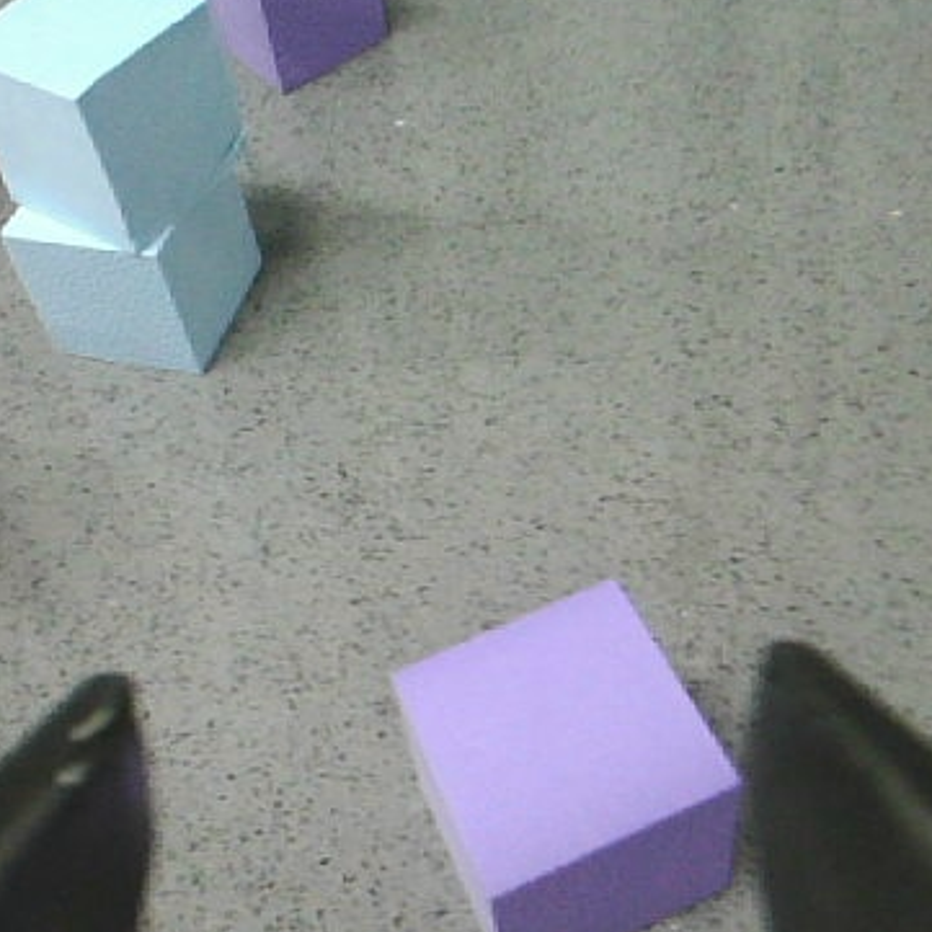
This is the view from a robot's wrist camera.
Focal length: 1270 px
In your own frame, how far and which ways do you need to move to touch the purple cube at (584, 791)? Answer in a sentence.
It needs 2.9 centimetres to the right, 10.6 centimetres down and 13.4 centimetres forward.
